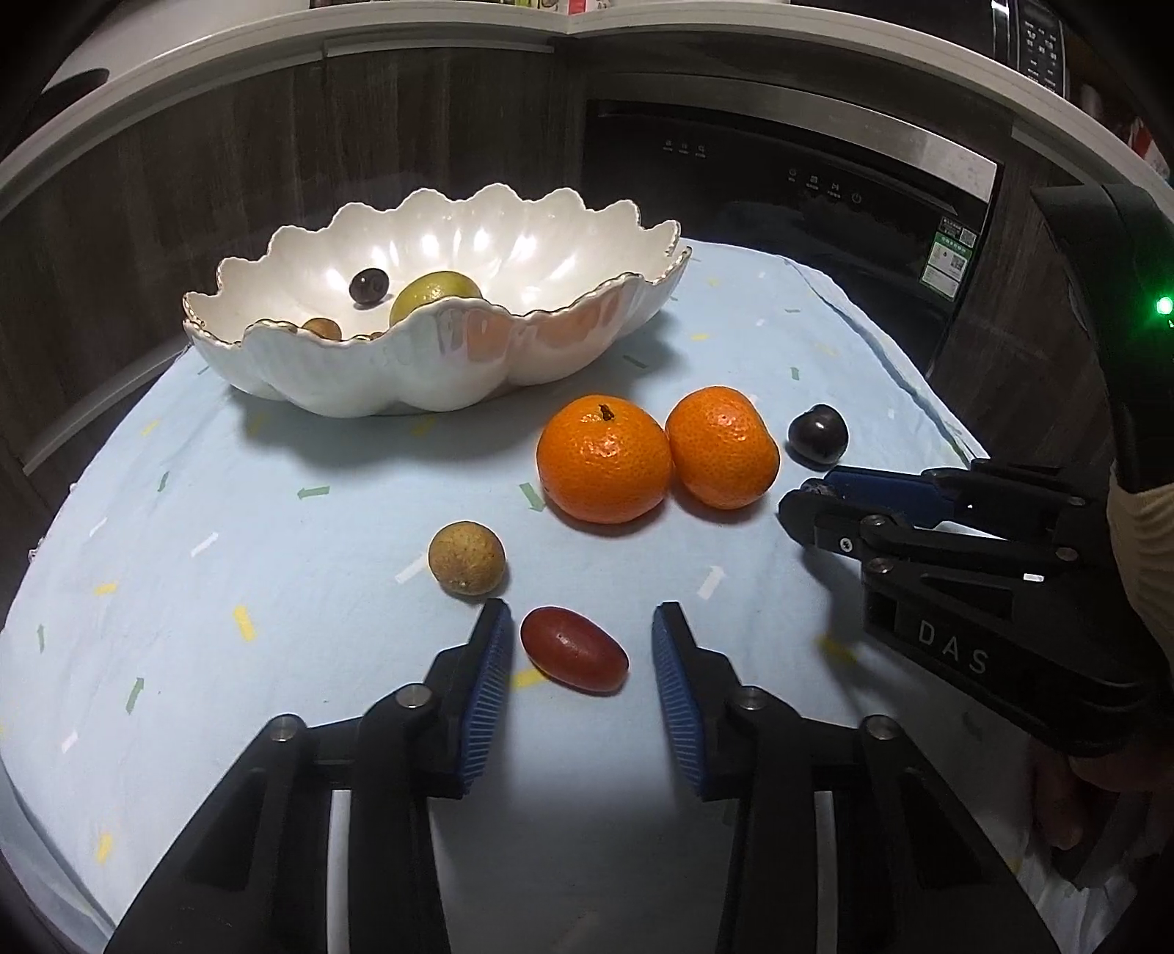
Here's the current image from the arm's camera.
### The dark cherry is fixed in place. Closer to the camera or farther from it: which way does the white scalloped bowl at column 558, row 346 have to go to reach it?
farther

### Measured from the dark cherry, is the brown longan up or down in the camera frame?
down

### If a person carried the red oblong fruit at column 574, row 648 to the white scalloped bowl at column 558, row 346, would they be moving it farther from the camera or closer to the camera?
farther

